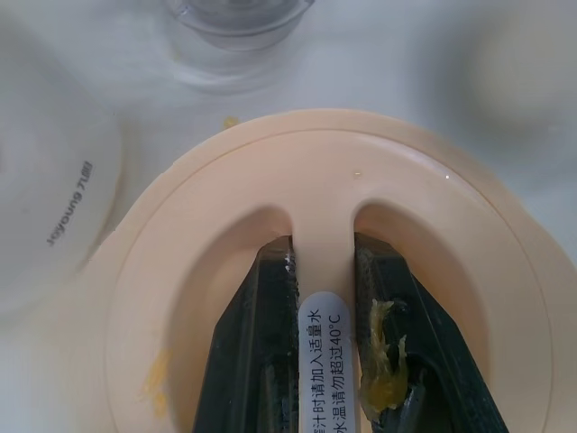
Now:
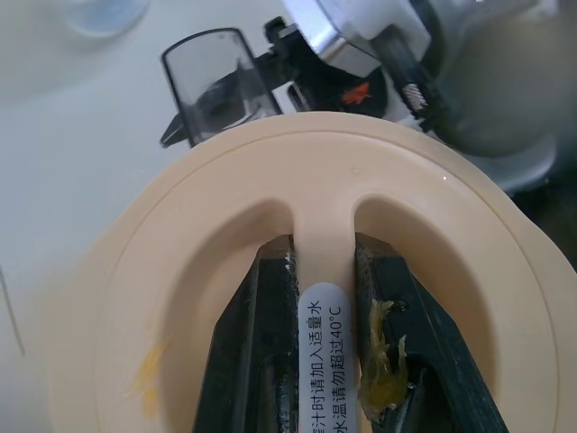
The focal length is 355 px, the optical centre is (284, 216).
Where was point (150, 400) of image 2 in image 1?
moved
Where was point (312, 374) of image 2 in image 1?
moved
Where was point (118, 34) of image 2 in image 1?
out of view
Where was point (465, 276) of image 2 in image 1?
moved
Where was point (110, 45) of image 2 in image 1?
out of view
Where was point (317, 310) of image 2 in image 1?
moved
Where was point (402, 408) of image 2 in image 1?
on the gripper
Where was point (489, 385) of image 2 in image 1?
moved
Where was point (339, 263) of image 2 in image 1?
moved
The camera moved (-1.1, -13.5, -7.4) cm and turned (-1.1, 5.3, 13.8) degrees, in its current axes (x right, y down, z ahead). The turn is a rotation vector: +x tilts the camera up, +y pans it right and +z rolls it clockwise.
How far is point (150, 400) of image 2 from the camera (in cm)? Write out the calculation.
Match in image 1: it moved, so can't triangulate
Depth ≈ 8.4 cm
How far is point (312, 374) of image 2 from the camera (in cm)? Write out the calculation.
Match in image 1: it moved, so can't triangulate
Depth ≈ 7.8 cm
